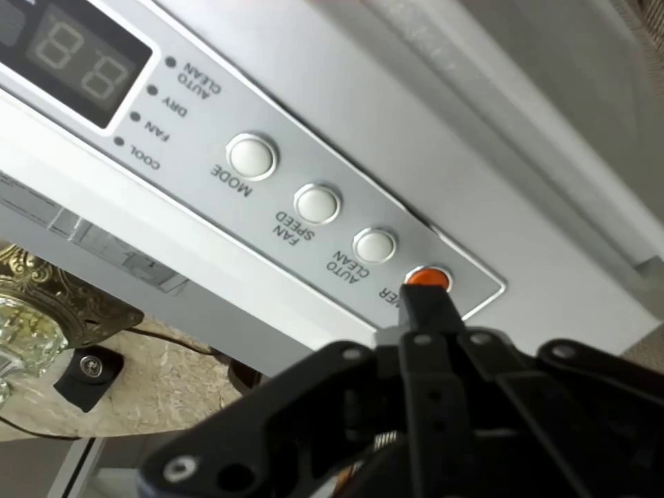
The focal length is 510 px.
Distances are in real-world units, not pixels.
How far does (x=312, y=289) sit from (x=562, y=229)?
92mm

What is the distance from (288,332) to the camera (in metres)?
0.20

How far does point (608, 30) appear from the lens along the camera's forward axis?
23.2cm

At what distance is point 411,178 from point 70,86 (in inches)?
4.15

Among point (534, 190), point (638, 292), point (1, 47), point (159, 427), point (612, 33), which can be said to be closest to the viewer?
point (1, 47)

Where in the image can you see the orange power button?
(430, 277)

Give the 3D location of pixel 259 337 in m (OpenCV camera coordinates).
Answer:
(-0.043, 0.052, 0.298)

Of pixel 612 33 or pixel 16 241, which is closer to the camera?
pixel 612 33

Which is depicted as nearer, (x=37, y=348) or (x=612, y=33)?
(x=612, y=33)

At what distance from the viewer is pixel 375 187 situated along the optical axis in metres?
0.17

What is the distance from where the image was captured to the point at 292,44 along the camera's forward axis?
0.14 metres

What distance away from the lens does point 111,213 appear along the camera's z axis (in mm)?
172

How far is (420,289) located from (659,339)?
724mm

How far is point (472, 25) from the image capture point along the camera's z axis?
0.15m

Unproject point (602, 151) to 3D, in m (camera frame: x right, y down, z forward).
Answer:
(0.093, -0.033, 0.174)

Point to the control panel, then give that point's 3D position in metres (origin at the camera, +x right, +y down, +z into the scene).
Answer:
(196, 139), at (-0.042, -0.034, 0.156)

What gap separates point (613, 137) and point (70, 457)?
4.903ft

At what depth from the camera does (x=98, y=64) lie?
0.14 meters

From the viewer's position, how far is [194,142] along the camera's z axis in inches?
6.18
